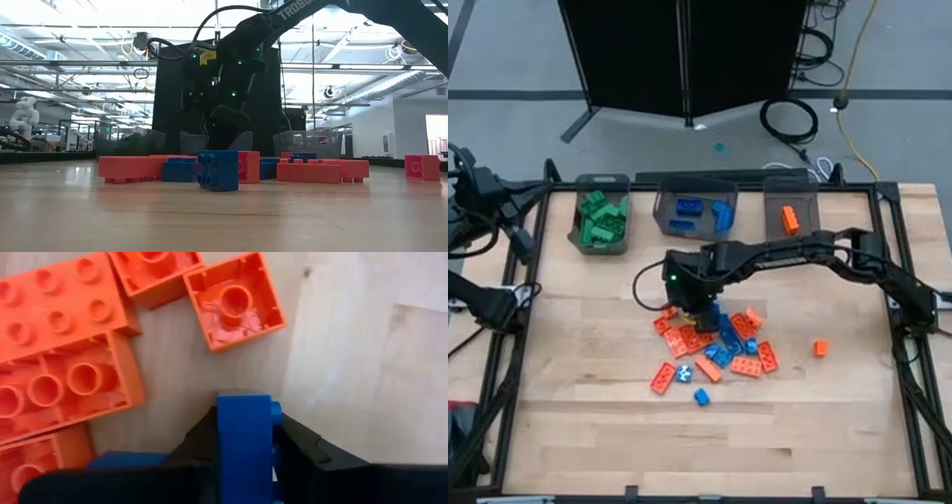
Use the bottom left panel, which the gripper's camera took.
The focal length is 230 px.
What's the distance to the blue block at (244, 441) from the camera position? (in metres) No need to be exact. About 0.08 metres.
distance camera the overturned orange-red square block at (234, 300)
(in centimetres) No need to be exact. About 9 centimetres.
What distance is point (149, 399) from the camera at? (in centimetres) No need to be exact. About 10 centimetres.
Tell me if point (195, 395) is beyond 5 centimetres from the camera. Yep.
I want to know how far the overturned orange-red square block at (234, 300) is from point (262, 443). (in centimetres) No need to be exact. About 6 centimetres.
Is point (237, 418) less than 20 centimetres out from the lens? Yep.
